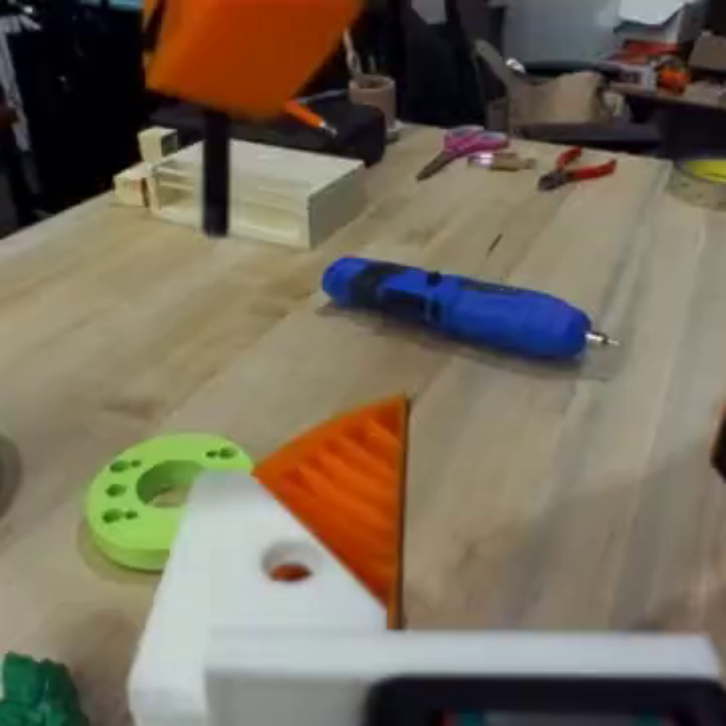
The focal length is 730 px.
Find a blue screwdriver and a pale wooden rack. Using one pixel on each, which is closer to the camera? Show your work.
Blue screwdriver: at (460, 313), depth ≈ 52.2 cm
Pale wooden rack: at (247, 186), depth ≈ 69.6 cm
Comparison: 52.2 < 69.6
Answer: blue screwdriver
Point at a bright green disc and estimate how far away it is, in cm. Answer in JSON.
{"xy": [162, 501], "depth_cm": 39.8}
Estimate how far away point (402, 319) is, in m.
0.57
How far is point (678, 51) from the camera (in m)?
2.03
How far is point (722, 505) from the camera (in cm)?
40.7
